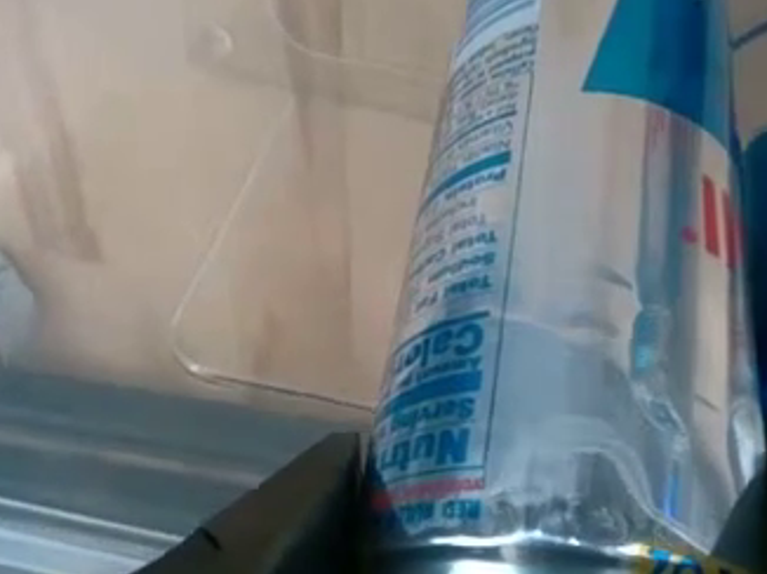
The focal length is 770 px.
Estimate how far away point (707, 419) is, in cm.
8.3
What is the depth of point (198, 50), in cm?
21.8
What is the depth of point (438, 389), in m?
0.086
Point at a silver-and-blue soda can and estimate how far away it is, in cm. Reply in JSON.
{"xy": [565, 455], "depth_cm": 7.7}
